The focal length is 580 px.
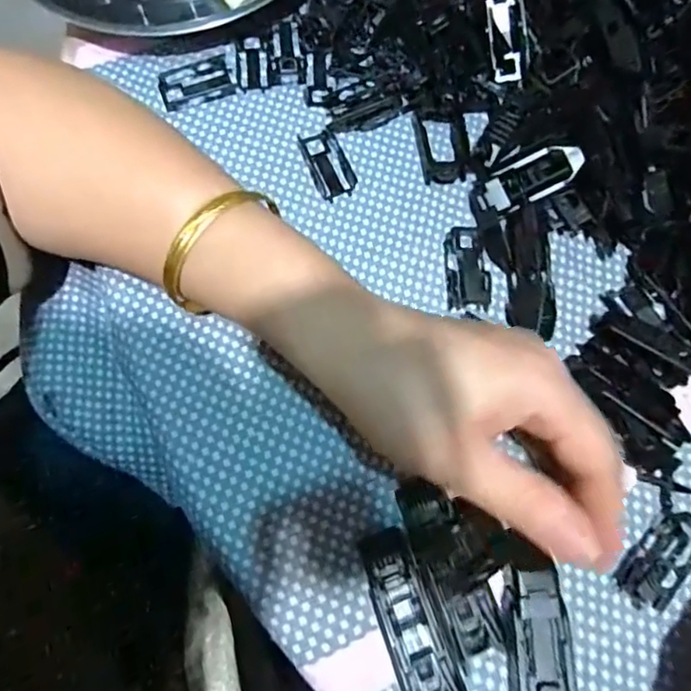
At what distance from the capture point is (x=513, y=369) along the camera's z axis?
0.188 meters

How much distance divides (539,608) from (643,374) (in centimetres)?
11.2

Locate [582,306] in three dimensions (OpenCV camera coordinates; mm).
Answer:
(114, -20, 278)

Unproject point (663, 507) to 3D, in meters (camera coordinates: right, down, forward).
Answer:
(0.133, 0.067, 0.252)

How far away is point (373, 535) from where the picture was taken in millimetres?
248

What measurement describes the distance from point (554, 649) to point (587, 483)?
0.073 metres

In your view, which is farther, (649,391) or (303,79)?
(303,79)

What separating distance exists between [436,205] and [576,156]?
69 mm

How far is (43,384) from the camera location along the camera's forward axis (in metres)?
0.292

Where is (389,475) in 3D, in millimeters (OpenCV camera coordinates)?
(19, 54, 254)

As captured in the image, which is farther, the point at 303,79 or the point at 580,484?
the point at 303,79

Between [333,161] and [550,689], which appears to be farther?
[333,161]

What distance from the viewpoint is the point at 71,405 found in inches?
11.57

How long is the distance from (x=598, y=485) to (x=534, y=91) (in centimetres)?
20.0

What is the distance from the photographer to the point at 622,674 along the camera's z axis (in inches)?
9.34

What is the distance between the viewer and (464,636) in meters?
0.236

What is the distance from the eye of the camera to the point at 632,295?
10.89 inches

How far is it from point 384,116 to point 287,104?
0.053 m

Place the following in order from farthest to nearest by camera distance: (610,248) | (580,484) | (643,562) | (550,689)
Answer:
(610,248) > (643,562) > (550,689) > (580,484)

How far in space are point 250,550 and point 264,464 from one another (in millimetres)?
34

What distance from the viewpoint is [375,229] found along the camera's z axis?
283 millimetres

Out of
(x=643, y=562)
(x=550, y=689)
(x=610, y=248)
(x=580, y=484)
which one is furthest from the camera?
(x=610, y=248)

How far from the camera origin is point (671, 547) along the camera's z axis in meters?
0.248
